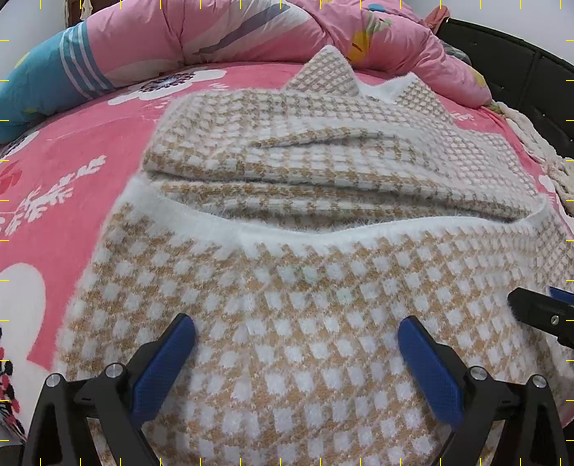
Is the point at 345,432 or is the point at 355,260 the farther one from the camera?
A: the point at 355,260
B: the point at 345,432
A
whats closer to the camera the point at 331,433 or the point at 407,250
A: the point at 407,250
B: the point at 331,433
B
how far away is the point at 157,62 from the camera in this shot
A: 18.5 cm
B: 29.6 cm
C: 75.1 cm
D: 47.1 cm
D
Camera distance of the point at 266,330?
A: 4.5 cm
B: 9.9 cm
B
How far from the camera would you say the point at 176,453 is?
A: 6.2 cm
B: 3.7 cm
A
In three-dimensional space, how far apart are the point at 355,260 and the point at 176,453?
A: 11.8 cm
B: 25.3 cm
A
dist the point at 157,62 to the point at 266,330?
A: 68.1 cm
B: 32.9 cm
A
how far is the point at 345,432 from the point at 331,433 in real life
0.6 cm
